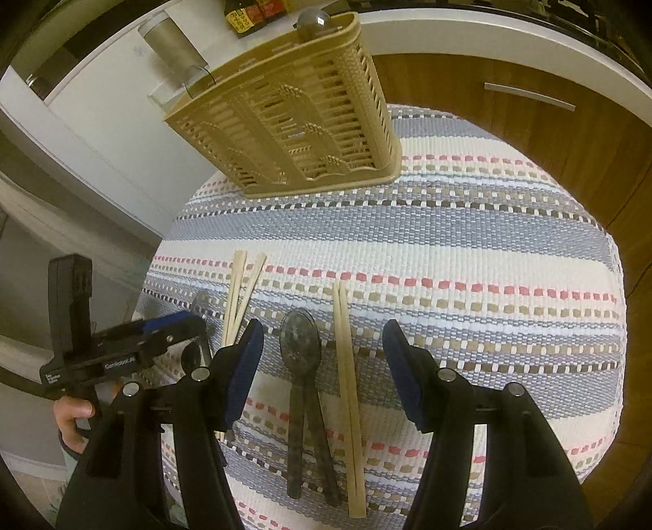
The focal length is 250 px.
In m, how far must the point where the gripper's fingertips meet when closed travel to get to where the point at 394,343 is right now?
0.040

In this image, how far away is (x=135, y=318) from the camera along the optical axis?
0.321m

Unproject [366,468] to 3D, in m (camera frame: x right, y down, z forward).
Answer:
(0.031, 0.151, 0.140)

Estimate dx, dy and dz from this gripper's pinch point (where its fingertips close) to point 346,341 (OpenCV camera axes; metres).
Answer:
(0.015, 0.021, 0.052)

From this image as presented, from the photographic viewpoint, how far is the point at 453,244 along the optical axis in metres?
0.177

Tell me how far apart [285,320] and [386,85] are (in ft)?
1.072

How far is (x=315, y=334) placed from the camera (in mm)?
196

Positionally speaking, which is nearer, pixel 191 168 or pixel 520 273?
pixel 520 273

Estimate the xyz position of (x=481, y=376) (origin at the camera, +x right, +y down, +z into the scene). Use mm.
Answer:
(108, 76, 136)

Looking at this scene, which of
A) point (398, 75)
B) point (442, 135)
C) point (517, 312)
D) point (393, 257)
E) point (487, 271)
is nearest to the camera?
point (517, 312)

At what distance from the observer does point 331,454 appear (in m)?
0.153

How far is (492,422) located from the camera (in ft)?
0.190

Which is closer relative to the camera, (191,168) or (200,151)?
(200,151)

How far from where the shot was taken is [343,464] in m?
0.147

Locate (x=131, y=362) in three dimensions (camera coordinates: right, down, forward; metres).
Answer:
(-0.146, 0.073, 0.137)

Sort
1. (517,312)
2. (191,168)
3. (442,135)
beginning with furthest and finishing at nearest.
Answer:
1. (191,168)
2. (442,135)
3. (517,312)

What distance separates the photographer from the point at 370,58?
0.137m

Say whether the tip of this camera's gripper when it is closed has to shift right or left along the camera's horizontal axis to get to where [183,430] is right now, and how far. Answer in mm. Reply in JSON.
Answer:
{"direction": "left", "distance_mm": 40}

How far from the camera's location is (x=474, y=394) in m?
0.063

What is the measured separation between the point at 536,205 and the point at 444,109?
21.6 cm

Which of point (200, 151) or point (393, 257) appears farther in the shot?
point (200, 151)

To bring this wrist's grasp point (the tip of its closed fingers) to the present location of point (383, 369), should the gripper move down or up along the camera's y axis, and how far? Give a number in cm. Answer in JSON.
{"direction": "down", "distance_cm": 3.8}

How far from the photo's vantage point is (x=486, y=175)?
183mm

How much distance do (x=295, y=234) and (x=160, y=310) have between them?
0.230 m

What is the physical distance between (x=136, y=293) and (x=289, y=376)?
0.849m

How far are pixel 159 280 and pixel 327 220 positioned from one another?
0.275 meters

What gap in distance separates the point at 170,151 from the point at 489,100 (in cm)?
64.5
